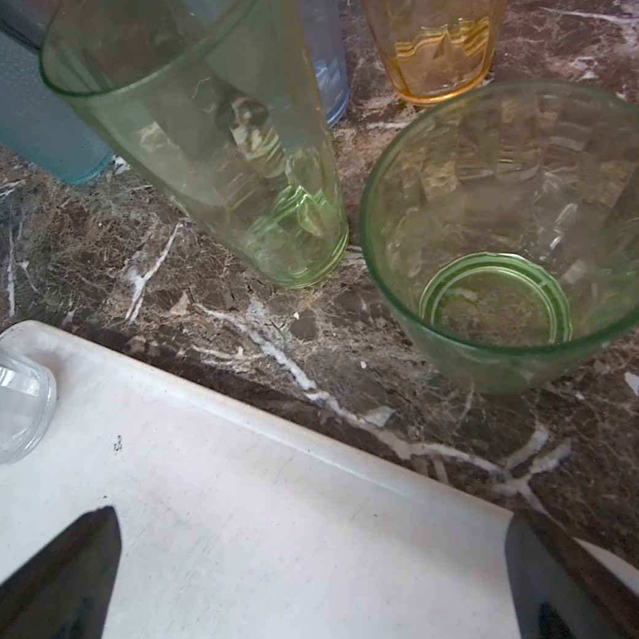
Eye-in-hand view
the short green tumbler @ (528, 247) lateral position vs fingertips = 0.098 m to the right
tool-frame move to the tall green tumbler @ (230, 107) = 0.024 m to the left / 0.080 m up / 0.072 m forward
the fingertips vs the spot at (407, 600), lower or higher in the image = higher
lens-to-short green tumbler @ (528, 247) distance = 0.185 m
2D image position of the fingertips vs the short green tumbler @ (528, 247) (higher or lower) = lower
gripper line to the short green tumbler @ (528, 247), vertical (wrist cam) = 0.024 m up
